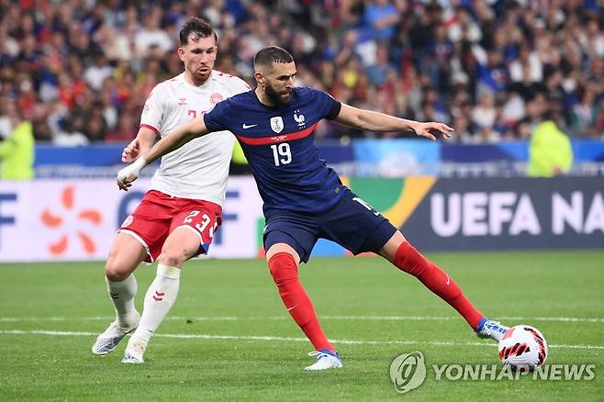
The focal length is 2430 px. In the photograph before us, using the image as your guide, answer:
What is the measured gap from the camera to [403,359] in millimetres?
17328

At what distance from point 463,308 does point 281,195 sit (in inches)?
60.2

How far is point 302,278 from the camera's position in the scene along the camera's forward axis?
32.3m

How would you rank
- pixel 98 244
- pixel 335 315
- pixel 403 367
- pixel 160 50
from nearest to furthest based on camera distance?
pixel 403 367 < pixel 335 315 < pixel 98 244 < pixel 160 50

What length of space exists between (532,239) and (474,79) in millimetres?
12366

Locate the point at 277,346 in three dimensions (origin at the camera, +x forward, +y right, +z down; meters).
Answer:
(19.62, -0.20, 1.18)

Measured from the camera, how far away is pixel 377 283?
1233 inches

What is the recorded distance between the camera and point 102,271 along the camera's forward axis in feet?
115

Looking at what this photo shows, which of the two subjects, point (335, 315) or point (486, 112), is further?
point (486, 112)

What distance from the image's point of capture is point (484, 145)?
44844 millimetres

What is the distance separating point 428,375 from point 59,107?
97.8 feet

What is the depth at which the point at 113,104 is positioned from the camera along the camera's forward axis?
45.2 metres

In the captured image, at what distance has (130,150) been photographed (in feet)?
58.4

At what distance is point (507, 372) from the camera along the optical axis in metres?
15.9

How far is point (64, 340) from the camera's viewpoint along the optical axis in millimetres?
20875

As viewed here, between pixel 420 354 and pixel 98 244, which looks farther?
pixel 98 244

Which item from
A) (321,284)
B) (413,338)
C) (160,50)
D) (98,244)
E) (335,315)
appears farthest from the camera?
(160,50)

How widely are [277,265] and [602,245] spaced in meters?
23.9

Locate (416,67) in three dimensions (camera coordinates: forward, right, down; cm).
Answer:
(5272, 248, -290)

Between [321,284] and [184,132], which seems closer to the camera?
[184,132]

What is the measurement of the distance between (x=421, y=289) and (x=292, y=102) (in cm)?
1258

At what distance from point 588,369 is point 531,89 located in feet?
117

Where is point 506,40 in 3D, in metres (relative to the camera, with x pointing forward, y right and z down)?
(53.78, 4.53, -3.55)
